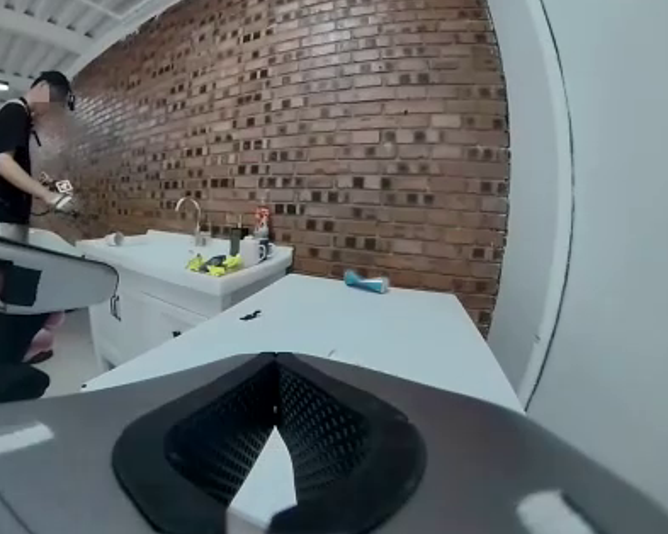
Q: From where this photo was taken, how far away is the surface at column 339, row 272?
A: Approx. 1086 millimetres
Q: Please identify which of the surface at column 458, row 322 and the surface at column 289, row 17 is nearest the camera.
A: The surface at column 458, row 322
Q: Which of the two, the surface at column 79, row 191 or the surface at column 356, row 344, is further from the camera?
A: The surface at column 79, row 191
